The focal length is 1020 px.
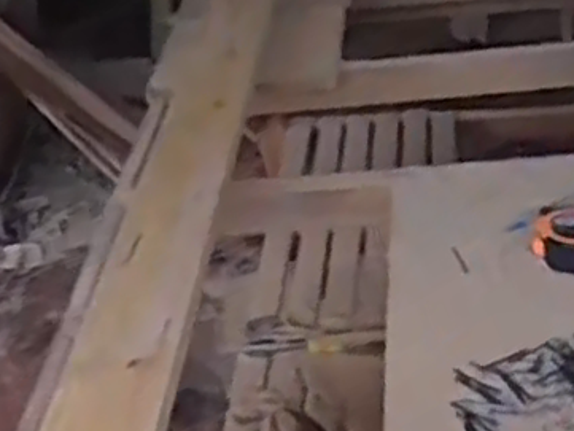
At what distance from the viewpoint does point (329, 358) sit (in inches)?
55.77

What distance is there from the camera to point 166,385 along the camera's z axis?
844 millimetres

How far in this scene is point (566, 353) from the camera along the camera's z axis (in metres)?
0.895

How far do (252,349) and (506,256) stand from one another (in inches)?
23.71

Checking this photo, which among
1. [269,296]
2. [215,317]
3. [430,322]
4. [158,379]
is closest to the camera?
[158,379]

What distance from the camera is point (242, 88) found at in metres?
1.304

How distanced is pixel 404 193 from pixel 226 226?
27.00 inches

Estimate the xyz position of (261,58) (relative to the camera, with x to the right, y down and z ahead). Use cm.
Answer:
(-3.6, -22.4, 145.8)

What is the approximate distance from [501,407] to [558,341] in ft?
0.325

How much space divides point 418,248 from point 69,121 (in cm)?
182.7

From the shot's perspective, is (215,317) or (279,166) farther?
(215,317)

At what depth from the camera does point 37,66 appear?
8.650 feet

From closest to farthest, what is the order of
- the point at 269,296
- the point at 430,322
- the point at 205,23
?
the point at 430,322 < the point at 205,23 < the point at 269,296

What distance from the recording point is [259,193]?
1.769m

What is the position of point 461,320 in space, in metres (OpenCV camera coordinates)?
(0.165, 0.099, 0.954)

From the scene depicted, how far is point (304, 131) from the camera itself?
2.092 meters

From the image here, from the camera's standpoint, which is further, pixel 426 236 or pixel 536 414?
pixel 426 236

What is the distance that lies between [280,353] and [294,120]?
75.7 centimetres

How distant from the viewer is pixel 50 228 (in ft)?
8.955

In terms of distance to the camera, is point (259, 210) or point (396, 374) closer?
point (396, 374)

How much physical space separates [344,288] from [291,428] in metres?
0.354

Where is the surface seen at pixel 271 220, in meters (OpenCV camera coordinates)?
(-0.027, 0.008, 1.742)

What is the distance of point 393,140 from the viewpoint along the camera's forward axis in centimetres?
197.7
